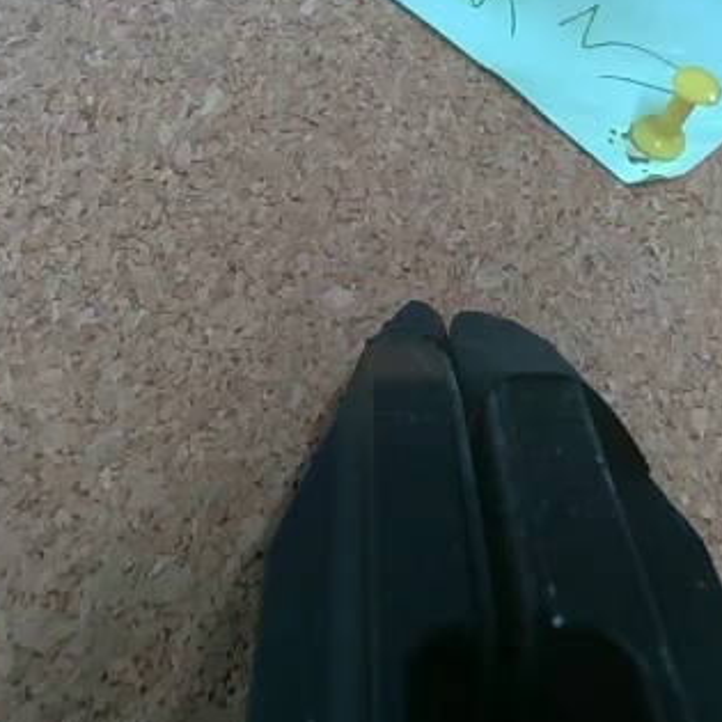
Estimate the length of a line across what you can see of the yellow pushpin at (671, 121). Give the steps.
True span ~ 1.4 cm
Endpoints: (645, 154), (712, 73)
Apparent span = sqrt((712 - 645)**2 + (154 - 73)**2) = 105 px
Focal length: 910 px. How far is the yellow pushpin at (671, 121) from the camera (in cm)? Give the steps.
Depth = focal length * true span / apparent span = 910 * 1.4 / 105 = 12.1 cm
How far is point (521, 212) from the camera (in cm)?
12.0
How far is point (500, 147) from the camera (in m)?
0.126
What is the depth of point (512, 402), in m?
0.077
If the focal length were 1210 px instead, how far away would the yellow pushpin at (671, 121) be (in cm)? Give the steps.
Depth = focal length * true span / apparent span = 1210 * 1.4 / 105 = 16.1 cm
